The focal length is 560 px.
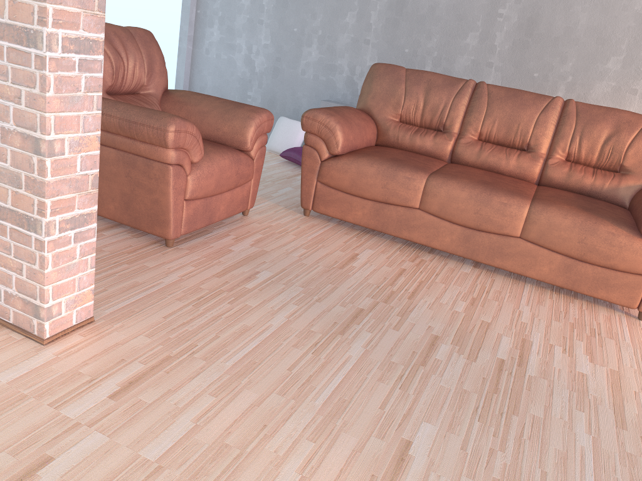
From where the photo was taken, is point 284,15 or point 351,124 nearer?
point 351,124

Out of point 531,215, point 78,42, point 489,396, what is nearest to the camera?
point 78,42

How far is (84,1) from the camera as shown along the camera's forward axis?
1513 mm

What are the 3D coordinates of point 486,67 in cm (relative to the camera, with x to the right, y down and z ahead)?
(132, -138, 442)

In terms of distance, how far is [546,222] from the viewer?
2.86 metres

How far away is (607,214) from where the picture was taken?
2.90 metres

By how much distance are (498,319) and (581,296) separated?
2.49 ft

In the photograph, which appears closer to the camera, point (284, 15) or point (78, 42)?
point (78, 42)

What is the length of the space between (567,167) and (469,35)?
1624 mm

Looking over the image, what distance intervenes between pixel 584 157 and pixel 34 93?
3016 mm

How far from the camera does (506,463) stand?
5.29 feet

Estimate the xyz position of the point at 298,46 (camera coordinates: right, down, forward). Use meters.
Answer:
(-0.21, -1.76, 5.01)

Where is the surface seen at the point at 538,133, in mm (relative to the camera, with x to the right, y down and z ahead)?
(1337, -658, 3422)

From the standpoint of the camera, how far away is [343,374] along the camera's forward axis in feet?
6.22

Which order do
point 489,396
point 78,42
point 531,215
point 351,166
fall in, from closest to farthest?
1. point 78,42
2. point 489,396
3. point 531,215
4. point 351,166

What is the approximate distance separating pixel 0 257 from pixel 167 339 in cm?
58

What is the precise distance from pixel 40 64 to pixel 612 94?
397 centimetres

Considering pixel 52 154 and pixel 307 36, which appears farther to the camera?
pixel 307 36

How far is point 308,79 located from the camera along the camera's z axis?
5054 millimetres

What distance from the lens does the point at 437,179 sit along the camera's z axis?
3.07 metres

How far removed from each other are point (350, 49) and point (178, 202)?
9.42ft

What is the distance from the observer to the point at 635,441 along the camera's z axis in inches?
71.9

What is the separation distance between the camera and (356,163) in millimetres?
3211
